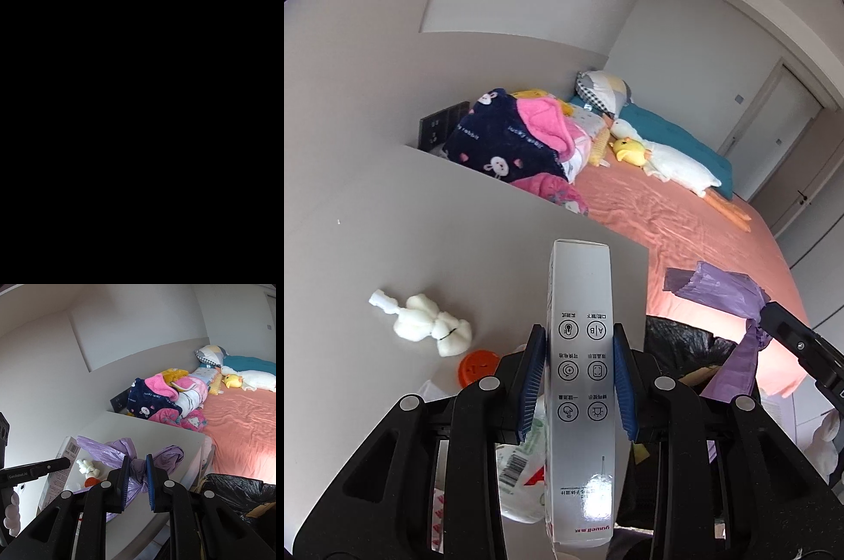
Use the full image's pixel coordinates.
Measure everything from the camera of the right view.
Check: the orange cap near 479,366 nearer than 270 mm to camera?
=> Yes.
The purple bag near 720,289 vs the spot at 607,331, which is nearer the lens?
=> Going with the spot at 607,331.
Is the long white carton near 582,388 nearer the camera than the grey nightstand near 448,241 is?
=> Yes.
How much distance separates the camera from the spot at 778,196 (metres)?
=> I'd estimate 2.166 m.
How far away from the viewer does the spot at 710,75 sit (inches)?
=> It's 70.2 in away.
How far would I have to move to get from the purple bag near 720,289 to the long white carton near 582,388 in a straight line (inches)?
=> Roughly 3.8 in in a straight line.
